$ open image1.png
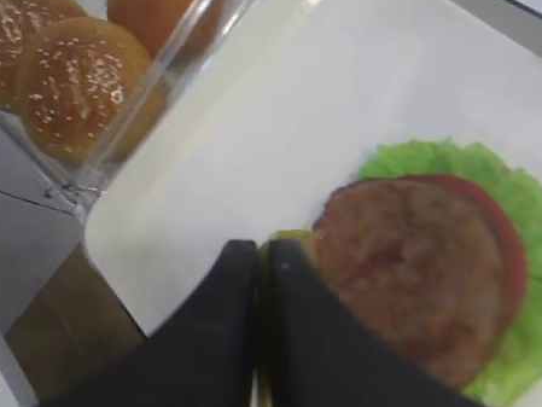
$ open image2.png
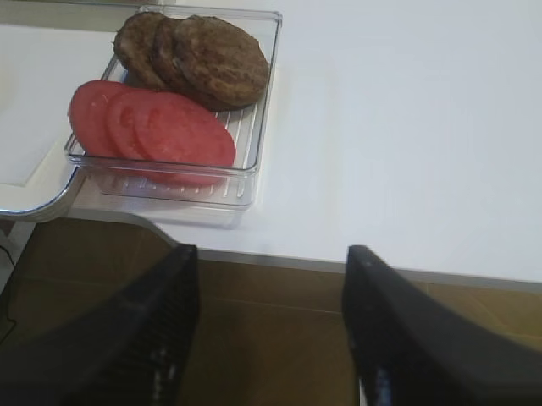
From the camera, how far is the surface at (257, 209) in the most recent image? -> Estimated at 31.6cm.
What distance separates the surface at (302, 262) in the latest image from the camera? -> 29.5cm, roughly.
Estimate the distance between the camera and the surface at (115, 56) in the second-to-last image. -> About 35.5cm.
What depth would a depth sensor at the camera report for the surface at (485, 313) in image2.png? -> The surface at (485, 313) in image2.png sits about 104.9cm away.
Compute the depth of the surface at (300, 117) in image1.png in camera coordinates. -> It's 33.9cm away.
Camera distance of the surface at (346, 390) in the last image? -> The camera is 95.8cm from the surface at (346, 390) in the last image.
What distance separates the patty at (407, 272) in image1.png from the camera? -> Approximately 25.4cm.
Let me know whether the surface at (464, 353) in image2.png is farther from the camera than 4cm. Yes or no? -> Yes.
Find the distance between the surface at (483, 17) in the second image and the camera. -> Estimated at 46.8cm.
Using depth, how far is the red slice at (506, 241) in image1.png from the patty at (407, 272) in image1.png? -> Best guess: 4.2cm.
